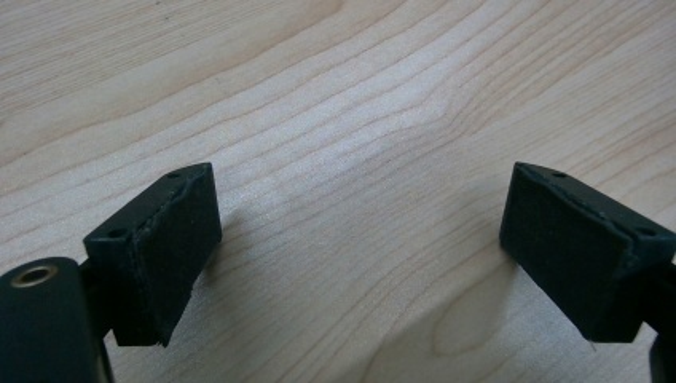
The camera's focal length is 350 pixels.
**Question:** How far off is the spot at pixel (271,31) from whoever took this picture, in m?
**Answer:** 0.133 m

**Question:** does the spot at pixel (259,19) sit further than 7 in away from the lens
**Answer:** no

